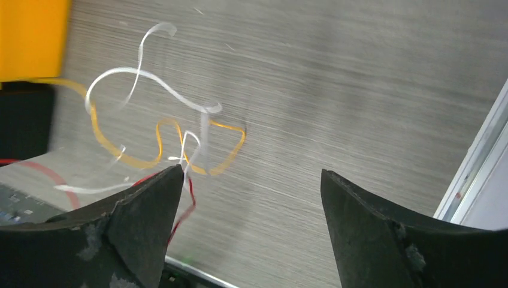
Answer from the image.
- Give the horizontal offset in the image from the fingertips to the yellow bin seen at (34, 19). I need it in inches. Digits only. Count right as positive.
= -9.2
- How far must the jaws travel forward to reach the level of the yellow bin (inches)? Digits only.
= 7.7
